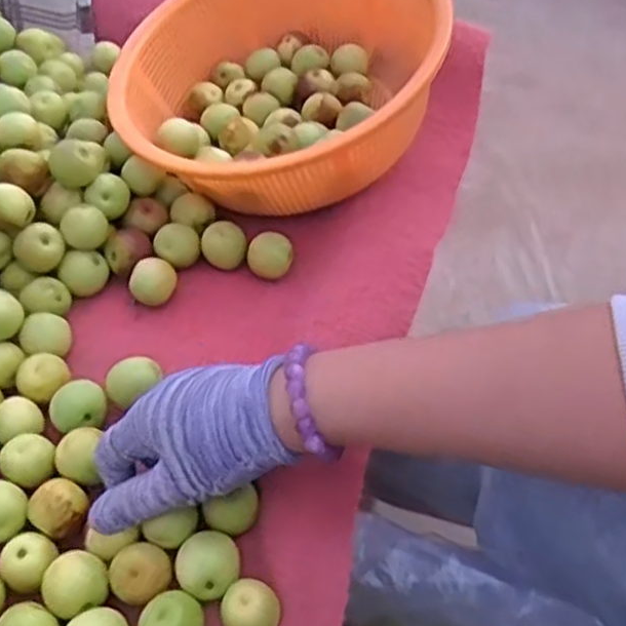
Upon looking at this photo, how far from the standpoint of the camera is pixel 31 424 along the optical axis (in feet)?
1.564

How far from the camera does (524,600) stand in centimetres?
54.1

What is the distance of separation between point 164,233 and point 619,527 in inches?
14.00

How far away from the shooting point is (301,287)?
548 millimetres

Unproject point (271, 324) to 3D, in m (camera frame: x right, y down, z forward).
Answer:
(-0.029, 0.008, 0.537)

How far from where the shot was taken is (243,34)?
69.6cm

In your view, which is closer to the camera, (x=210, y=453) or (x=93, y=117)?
(x=210, y=453)

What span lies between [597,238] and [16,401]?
0.863 metres

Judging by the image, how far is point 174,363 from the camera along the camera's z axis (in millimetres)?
536

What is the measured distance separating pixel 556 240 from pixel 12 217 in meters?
0.801

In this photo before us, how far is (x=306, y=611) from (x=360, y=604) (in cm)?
17.9

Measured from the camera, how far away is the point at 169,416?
40.3 cm

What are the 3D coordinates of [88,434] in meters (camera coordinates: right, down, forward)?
(-0.134, 0.073, 0.461)

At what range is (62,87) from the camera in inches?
25.92

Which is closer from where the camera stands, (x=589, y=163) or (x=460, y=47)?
(x=460, y=47)

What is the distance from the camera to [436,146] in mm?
611

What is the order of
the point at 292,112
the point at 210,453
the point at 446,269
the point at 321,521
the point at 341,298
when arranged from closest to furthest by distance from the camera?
1. the point at 210,453
2. the point at 321,521
3. the point at 341,298
4. the point at 292,112
5. the point at 446,269

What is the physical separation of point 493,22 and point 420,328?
73.1 cm

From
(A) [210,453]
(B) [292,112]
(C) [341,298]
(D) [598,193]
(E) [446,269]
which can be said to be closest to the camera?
(A) [210,453]

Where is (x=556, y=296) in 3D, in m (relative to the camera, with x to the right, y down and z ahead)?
(0.320, -0.022, 1.007)

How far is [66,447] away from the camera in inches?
18.03

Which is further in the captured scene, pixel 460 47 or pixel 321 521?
pixel 460 47

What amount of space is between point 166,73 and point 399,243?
26.0 centimetres
